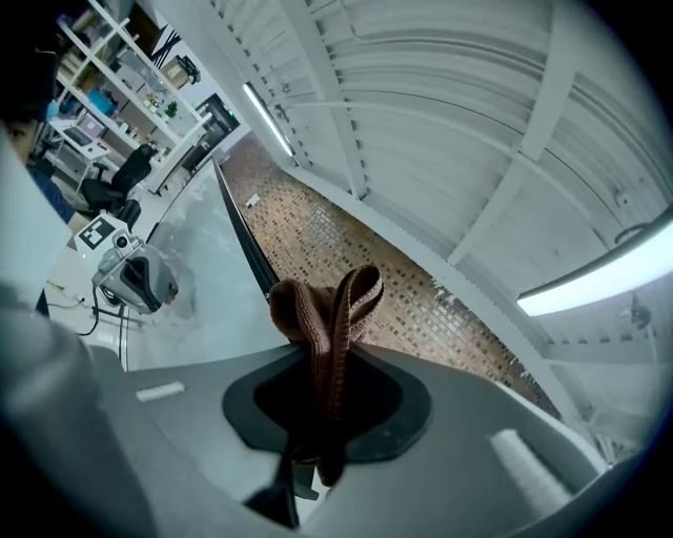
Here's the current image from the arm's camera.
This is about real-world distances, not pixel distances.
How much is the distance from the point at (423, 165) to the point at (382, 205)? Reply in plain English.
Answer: My estimate is 0.91 metres.
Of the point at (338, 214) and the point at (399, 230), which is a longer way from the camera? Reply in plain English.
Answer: That would be the point at (338, 214).
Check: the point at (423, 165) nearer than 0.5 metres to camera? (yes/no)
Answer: No.
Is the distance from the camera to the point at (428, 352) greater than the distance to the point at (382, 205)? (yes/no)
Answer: No.
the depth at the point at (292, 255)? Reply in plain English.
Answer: It's about 2.08 metres away.
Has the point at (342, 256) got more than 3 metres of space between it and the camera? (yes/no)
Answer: No.
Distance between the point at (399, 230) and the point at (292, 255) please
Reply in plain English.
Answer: Looks like 1.38 metres.
